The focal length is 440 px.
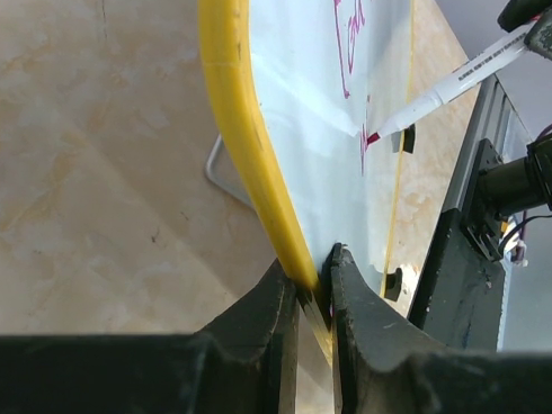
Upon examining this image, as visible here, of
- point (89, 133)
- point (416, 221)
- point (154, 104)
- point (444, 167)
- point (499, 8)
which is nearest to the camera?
point (89, 133)

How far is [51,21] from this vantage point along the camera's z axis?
8.98 inches

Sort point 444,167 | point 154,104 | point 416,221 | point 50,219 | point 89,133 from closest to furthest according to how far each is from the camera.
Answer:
1. point 50,219
2. point 89,133
3. point 154,104
4. point 416,221
5. point 444,167

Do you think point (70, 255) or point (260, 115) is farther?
point (70, 255)

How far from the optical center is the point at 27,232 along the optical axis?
0.195 meters

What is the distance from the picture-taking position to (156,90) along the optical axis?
25.9 centimetres

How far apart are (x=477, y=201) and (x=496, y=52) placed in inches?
14.44

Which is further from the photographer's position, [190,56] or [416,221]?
[416,221]

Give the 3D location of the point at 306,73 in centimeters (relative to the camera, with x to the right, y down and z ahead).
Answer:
(0.7, -3.1, 10.1)

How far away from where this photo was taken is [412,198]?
16.81 inches

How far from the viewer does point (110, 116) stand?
0.235 m

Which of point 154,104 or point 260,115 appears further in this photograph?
point 154,104

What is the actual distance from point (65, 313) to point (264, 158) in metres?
0.157

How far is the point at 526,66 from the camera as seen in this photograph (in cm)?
71.2

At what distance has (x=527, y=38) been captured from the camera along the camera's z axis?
0.526 feet

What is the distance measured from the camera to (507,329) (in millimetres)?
476

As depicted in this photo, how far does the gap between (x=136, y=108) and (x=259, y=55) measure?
18.8 centimetres

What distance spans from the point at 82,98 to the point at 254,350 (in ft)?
0.651

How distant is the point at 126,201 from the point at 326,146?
0.451 feet

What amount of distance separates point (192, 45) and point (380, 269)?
0.193m

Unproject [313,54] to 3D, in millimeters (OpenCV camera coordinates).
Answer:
(9, -36, 104)

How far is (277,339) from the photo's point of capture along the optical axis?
0.078m

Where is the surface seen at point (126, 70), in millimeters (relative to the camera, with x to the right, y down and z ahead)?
(-82, -76, 249)
